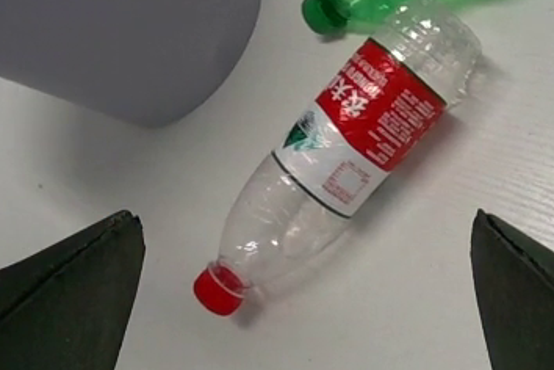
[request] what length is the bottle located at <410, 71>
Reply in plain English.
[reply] 0.227 meters or so.
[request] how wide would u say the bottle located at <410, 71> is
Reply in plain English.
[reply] Somewhere near 0.059 meters.
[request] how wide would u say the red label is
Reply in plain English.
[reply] Around 0.059 meters across.
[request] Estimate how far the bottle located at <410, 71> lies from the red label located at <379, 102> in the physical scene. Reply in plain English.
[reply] ~0.024 meters
